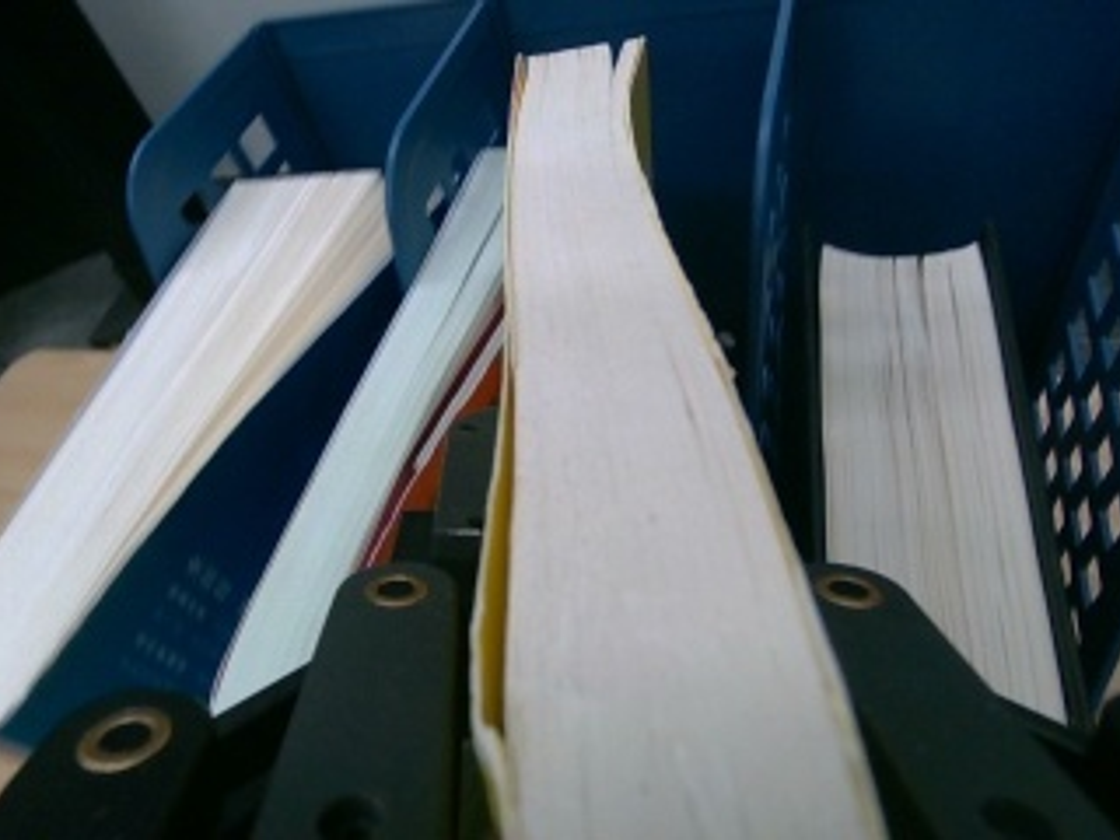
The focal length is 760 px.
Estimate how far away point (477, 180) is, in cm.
20.8
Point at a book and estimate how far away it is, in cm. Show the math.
Pixel: (929, 526)
Endpoints: (825, 503), (1021, 469)
Apparent size = √((1021 - 825)² + (503 - 469)²) = 199 px
True size ≈ 4.0 cm
Depth = focal length · true size / apparent size = 760 · 4.0 / 199 = 15.3 cm
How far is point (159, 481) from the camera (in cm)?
16.7
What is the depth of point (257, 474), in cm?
18.5
